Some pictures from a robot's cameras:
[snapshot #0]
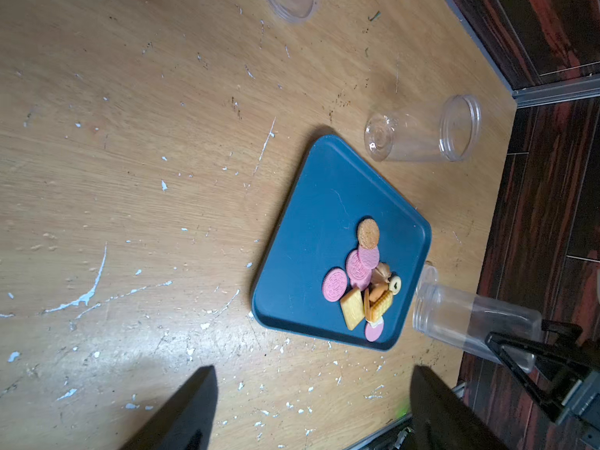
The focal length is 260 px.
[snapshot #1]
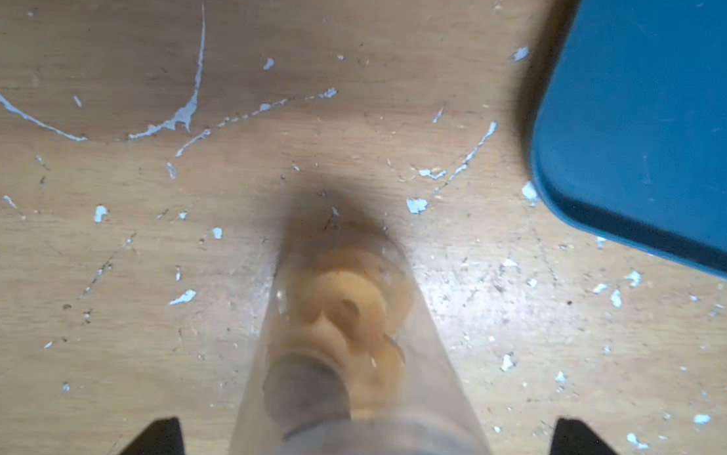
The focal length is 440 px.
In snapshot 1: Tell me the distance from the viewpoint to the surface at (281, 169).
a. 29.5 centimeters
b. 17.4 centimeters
b
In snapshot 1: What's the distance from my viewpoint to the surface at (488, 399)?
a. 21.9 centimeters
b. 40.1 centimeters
a
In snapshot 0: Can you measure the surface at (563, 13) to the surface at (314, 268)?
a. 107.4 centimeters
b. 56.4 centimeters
b
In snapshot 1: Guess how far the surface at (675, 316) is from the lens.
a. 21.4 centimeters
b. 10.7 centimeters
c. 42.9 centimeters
a
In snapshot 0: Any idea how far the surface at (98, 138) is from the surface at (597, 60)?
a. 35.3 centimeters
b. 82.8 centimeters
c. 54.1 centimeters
b
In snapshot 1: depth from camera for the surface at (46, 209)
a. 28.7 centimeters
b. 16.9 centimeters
b
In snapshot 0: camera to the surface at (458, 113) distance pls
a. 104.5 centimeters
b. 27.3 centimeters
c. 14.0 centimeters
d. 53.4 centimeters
b
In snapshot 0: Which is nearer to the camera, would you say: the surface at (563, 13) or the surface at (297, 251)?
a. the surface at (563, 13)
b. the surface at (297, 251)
b
